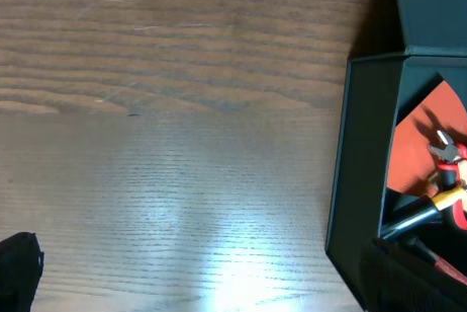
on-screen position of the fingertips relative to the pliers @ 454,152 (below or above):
Below.
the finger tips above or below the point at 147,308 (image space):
Above.
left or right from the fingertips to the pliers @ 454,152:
Right.
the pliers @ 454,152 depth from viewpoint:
10.0 in.
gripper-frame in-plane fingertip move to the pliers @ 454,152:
Right 7.8 in and down 2.0 in.
